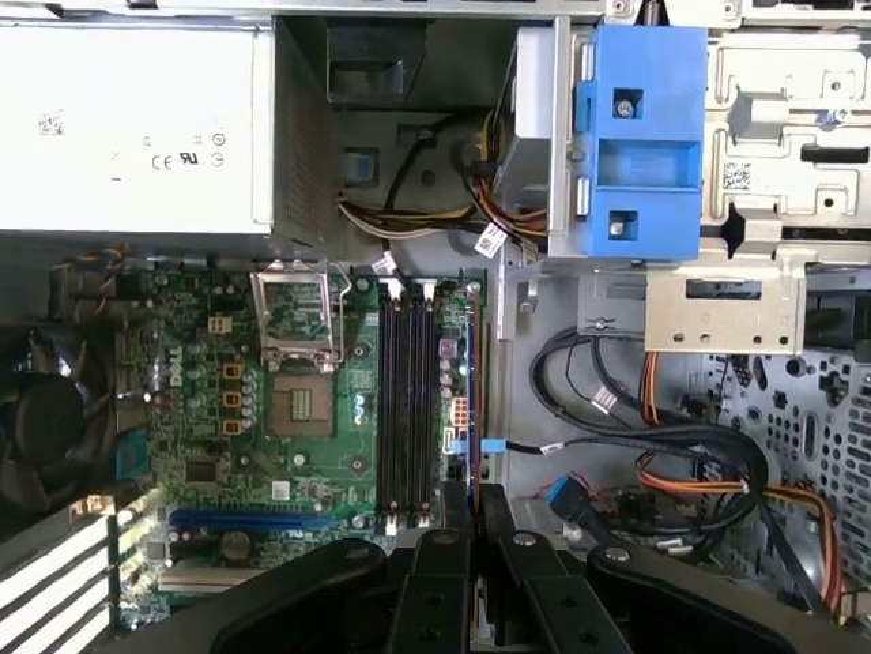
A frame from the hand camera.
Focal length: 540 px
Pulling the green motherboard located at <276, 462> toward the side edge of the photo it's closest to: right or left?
left
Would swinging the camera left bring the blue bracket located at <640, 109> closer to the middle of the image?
no
